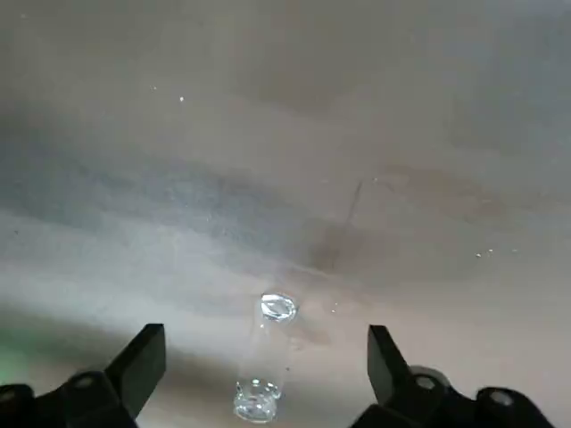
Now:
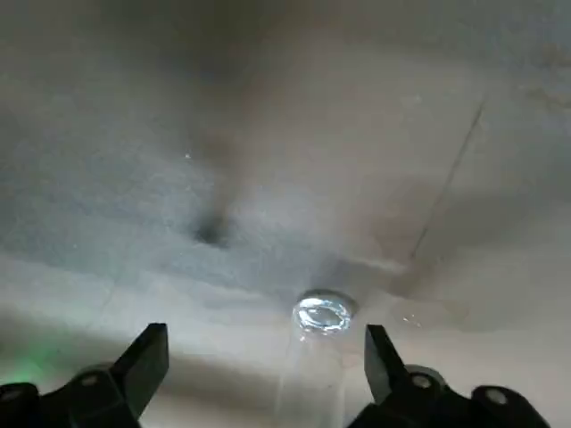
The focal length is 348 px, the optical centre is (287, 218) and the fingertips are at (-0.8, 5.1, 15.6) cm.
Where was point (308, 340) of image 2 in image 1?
[266, 327]
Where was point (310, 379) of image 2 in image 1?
[268, 362]
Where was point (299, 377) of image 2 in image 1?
[259, 360]
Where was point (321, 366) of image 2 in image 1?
[275, 350]
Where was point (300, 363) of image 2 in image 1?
[259, 347]
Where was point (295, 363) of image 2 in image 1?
[256, 347]
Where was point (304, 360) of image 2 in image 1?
[262, 344]
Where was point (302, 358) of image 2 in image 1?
[260, 343]
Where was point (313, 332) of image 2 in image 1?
[270, 320]
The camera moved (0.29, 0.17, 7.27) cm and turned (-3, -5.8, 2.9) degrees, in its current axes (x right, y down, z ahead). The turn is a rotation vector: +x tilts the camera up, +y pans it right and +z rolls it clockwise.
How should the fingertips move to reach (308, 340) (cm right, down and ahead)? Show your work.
Same point in image 1: (266, 327)
Lens distortion: small
Without the rotation = (266, 327) rotated by (3, 5.8, -2.9) degrees = (306, 307)
Shift in y = 307 - 340 = -33 px
Pixels from centre = 307 - 218 = 89 px
Depth = (focal length * move down - pixels from centre * move ahead) / shift = (348 * 0.17 - 89 * 7.27) / (-33) = (59.16 - 647.03) / (-33) = -587.87 / (-33) = 17.8 cm
Right of the camera = (x - centre x) * depth / focal length = (308 - 287) * 17.8 / 348 = 1.1 cm
Down from the camera = (y - centre y) * depth / focal length = (340 - 218) * 17.8 / 348 = 6.2 cm
From the fingertips = (right, down, depth) - fingertips = (1.1, 6.2, 17.8) - (-0.8, 5.1, 15.6) = (1.9, 1.1, 2.2) cm
If I closed now, would that point be between the fingertips? no
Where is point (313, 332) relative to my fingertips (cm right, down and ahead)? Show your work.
Same point in image 1: (270, 320)
Lens distortion: small
Without the rotation = (270, 320) rotated by (3, 5.8, -2.9) degrees = (310, 300)
Shift in y = 300 - 332 = -32 px
Pixels from centre = 300 - 218 = 82 px
Depth = (focal length * move down - pixels from centre * move ahead) / shift = (348 * 0.17 - 82 * 7.27) / (-32) = (59.16 - 596.14) / (-32) = -536.98 / (-32) = 16.8 cm
Right of the camera = (x - centre x) * depth / focal length = (313 - 287) * 16.8 / 348 = 1.3 cm
Down from the camera = (y - centre y) * depth / focal length = (332 - 218) * 16.8 / 348 = 5.5 cm
From the fingertips = (right, down, depth) - fingertips = (1.3, 5.5, 16.8) - (-0.8, 5.1, 15.6) = (2.1, 0.4, 1.2) cm
If I closed now, would that point be between the fingertips? maybe
